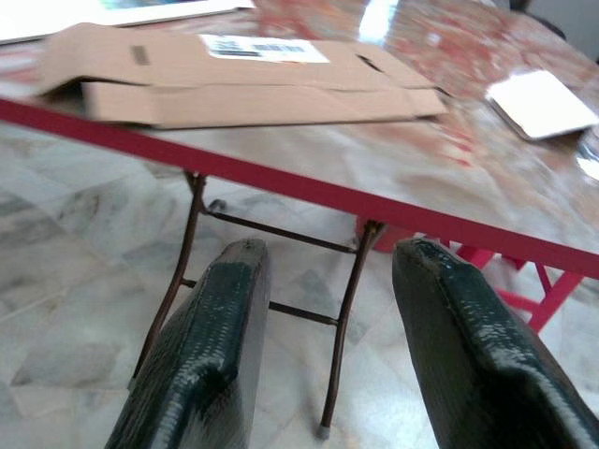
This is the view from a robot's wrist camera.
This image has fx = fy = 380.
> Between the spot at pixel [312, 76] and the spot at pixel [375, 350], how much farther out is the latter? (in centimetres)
64.2 cm
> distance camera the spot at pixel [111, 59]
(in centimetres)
24.3 cm
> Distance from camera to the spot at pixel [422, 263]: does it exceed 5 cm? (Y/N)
Y
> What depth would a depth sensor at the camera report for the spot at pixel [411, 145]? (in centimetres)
26.2 cm
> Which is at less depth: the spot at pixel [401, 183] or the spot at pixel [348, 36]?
the spot at pixel [401, 183]
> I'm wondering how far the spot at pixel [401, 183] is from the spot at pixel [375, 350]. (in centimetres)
78.8 cm
